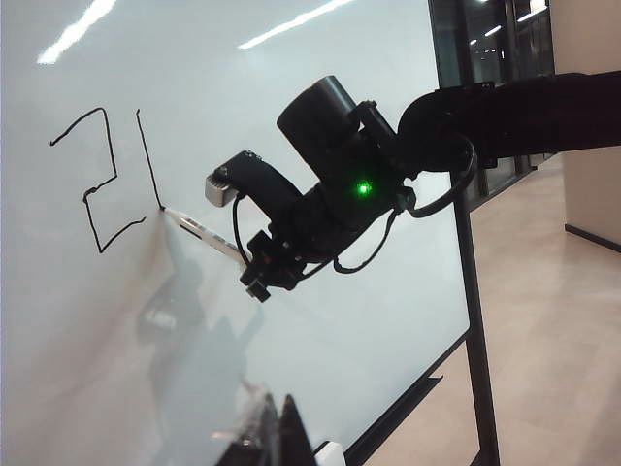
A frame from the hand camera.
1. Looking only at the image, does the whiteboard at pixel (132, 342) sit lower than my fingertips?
No.
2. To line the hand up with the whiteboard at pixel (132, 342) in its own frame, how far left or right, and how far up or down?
Left by 190 millimetres, down by 246 millimetres.
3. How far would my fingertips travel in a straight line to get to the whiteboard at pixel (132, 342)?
422 millimetres.
